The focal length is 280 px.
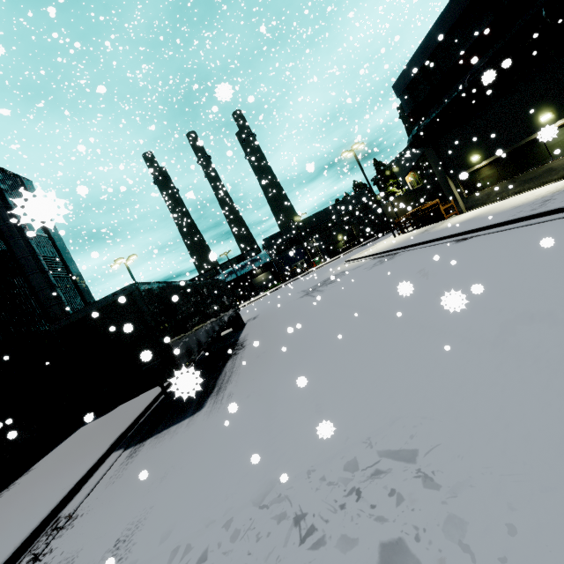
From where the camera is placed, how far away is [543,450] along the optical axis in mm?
2479

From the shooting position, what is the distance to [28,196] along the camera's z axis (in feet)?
3.02

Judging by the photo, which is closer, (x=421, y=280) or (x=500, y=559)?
(x=500, y=559)

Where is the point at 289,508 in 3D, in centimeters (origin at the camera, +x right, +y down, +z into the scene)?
(8, 257, 319)

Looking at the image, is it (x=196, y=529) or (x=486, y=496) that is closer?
(x=486, y=496)

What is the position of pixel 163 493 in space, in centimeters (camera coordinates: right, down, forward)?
(-201, 359, 478)

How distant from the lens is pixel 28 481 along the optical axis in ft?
28.1

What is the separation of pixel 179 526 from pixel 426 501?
3.25 m

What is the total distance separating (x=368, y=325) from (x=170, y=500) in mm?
5845

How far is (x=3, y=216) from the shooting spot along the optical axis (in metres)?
12.7

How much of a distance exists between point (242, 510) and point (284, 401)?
2484mm

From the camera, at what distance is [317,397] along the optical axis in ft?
17.6

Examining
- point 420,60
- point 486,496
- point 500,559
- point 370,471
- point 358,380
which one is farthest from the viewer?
point 420,60

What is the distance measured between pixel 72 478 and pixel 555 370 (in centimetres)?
983

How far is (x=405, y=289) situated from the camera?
2.89 m

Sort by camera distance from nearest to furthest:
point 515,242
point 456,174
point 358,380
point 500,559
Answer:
point 500,559 < point 358,380 < point 515,242 < point 456,174

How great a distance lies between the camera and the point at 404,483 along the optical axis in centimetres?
282

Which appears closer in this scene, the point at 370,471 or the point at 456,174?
the point at 370,471

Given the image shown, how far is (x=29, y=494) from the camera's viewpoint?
732 centimetres

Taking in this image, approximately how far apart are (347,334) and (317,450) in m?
4.44

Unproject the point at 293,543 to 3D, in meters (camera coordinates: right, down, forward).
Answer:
(0.12, 2.58, 2.78)

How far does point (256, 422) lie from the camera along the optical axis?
5.61m

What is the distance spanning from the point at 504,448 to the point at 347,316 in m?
7.20
